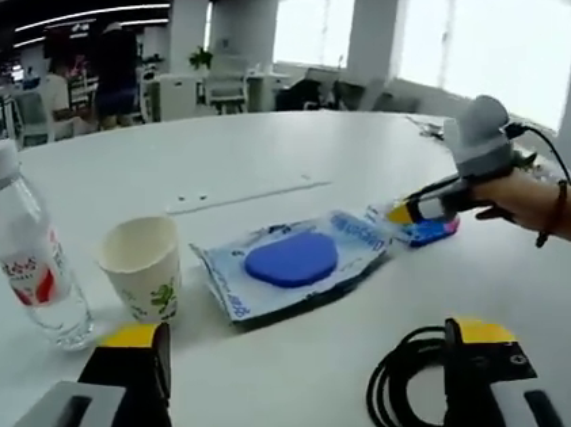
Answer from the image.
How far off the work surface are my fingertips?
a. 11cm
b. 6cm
a.

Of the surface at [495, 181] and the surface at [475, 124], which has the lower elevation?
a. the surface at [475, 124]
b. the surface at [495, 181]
b.

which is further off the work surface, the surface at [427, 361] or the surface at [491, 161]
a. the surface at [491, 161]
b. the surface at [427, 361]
a.

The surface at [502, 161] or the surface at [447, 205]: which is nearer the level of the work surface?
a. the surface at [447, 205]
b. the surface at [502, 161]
a.

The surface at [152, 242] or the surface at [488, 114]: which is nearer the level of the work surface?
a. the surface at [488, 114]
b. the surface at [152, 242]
b.

